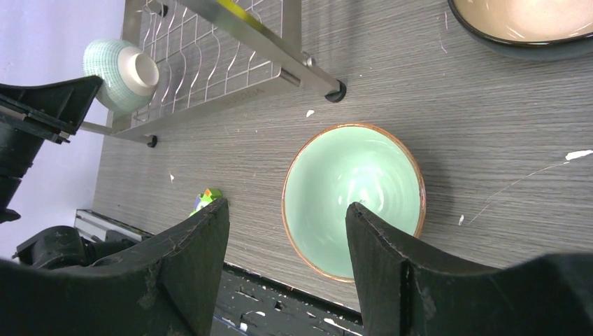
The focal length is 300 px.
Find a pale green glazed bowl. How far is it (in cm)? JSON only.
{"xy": [354, 166], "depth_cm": 26.6}
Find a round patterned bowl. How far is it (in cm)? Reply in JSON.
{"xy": [114, 59], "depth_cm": 43.2}
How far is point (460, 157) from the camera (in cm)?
24.0
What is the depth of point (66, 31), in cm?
69.3
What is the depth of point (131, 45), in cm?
45.6
